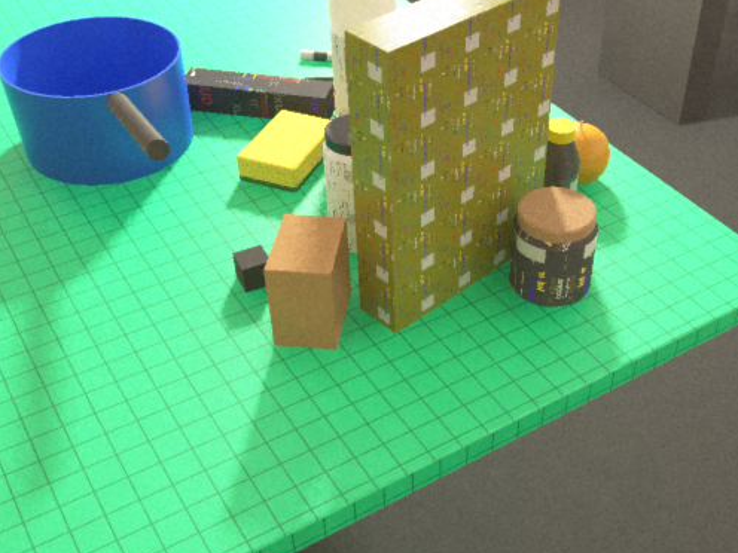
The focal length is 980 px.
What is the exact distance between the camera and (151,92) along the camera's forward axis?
1.116 m

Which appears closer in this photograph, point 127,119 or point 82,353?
point 82,353

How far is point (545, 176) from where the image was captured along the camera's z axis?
1007 millimetres

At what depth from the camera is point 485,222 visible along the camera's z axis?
3.150 ft

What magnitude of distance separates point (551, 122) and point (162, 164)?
465mm

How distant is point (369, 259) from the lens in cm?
91.8

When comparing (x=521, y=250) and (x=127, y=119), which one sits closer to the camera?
(x=521, y=250)

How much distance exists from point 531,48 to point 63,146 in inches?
21.55

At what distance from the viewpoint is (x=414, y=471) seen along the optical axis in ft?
2.688

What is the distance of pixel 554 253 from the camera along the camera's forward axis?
916 millimetres

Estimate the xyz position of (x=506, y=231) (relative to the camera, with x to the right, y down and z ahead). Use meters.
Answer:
(0.141, -0.047, 0.994)

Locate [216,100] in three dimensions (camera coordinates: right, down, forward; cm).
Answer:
(-19.0, -22.2, 126.2)

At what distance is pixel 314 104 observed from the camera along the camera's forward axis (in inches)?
48.46

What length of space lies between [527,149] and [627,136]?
1755mm

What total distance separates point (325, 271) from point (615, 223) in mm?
371

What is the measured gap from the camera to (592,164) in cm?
108.7
